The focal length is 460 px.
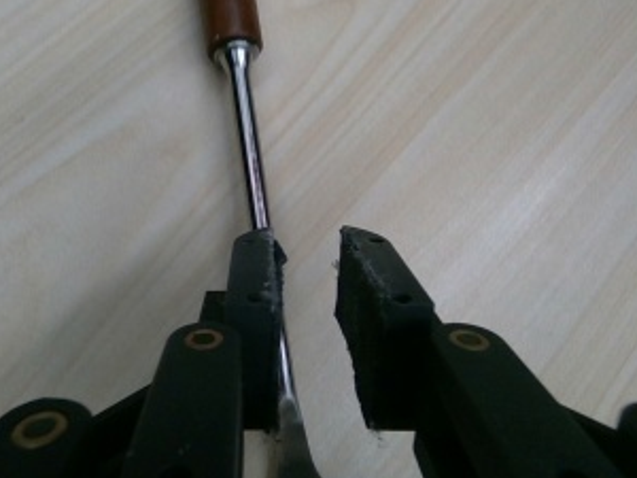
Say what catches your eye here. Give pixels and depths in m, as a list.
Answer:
- ladle (251,162): 0.137 m

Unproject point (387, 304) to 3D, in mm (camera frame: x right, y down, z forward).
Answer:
(11, 11, 77)

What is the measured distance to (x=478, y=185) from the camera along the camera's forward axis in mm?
164

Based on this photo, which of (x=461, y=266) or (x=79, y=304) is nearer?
(x=79, y=304)

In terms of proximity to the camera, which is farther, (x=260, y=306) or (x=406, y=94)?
(x=406, y=94)

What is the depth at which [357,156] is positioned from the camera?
15.5cm

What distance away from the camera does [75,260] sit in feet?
0.42

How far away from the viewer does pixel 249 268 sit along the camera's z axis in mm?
86

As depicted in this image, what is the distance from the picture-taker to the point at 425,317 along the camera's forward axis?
7.7 cm

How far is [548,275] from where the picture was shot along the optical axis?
16.6cm

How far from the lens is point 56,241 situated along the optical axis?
12.7 cm

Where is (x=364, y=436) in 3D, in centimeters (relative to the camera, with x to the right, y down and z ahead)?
(1.4, 6.0, 14.2)

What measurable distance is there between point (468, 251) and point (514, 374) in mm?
97

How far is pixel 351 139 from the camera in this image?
15.5cm

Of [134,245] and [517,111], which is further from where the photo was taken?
[517,111]

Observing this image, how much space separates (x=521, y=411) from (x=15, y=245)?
13.0 centimetres

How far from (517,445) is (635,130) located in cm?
17.2

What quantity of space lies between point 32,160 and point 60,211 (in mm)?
18
